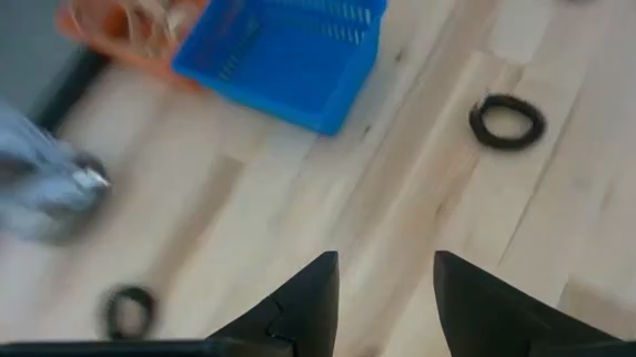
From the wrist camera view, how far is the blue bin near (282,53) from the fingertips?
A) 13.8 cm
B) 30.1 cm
B
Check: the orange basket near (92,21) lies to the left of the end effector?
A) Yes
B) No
A
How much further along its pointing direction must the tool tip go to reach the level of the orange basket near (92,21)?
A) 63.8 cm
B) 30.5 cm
B
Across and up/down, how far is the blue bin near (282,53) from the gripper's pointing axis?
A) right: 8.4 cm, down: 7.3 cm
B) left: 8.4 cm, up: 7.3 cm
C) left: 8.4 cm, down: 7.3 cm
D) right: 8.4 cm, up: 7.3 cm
B
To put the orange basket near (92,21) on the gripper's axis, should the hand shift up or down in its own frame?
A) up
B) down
A
